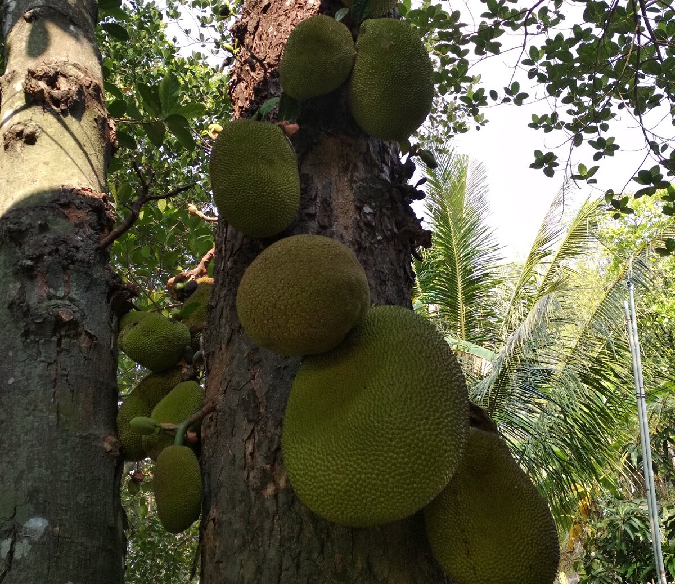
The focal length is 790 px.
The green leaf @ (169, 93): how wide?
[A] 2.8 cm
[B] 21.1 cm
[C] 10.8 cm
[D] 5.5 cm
D
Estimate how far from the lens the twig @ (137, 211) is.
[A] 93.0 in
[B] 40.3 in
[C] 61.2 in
C
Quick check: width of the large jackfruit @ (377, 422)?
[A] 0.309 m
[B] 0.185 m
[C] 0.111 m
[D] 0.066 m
A
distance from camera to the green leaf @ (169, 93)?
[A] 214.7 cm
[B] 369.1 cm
A
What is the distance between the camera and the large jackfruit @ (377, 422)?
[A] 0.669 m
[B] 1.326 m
B
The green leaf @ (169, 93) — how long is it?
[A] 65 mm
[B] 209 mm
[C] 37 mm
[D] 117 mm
D
